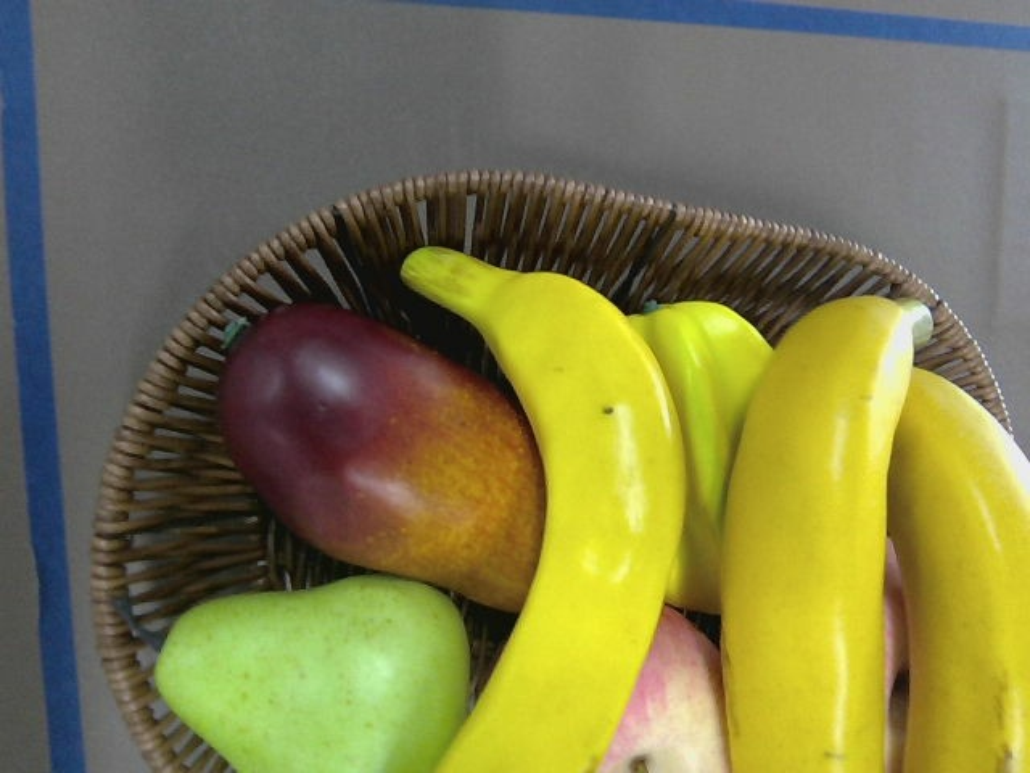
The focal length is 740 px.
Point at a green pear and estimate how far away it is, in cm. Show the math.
Position in the image: (338, 677)
Edges: (155, 673), (469, 673)
Apparent size = 469 − 155 = 314 px
True size ≈ 8.4 cm
Distance from the camera = focal length × true size ÷ apparent size = 740 × 8.4 ÷ 314 = 19.8 cm
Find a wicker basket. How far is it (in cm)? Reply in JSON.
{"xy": [184, 535], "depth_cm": 22.2}
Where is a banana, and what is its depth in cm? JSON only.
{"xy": [588, 382], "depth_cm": 18.0}
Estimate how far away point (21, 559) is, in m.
0.24
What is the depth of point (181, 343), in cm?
20.9
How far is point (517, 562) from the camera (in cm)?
20.1
